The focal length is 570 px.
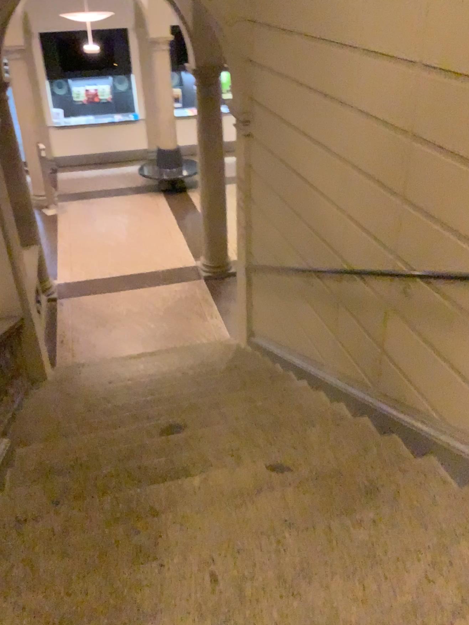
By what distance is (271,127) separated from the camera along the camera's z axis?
4.55 metres

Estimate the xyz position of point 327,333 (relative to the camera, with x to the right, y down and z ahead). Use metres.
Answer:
(0.66, 0.15, 4.08)

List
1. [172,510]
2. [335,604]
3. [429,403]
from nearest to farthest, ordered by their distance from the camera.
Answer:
[335,604] → [172,510] → [429,403]

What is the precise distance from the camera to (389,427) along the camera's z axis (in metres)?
3.29

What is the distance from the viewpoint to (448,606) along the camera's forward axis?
180 centimetres

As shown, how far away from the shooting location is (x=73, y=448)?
3640mm

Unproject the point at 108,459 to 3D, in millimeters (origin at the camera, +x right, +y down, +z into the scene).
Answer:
(-745, 866, 3389)

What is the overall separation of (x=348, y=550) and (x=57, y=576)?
1.14 m

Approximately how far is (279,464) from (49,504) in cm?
118

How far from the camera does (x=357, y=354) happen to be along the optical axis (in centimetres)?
366

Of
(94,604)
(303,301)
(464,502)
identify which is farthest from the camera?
(303,301)

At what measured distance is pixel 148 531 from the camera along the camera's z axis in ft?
8.17

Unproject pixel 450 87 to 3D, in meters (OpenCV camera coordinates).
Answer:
(0.87, -0.91, 2.29)

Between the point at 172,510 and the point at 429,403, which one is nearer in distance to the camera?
the point at 172,510

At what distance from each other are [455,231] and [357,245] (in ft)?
3.25

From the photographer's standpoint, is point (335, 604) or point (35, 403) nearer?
point (335, 604)

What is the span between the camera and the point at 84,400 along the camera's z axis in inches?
186

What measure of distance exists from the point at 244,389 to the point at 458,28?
303 centimetres

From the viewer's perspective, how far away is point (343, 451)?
10.1 feet

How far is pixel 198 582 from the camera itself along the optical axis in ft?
6.77

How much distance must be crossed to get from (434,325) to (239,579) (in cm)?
145

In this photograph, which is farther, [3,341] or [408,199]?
[3,341]

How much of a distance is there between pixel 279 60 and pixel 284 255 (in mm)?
1474
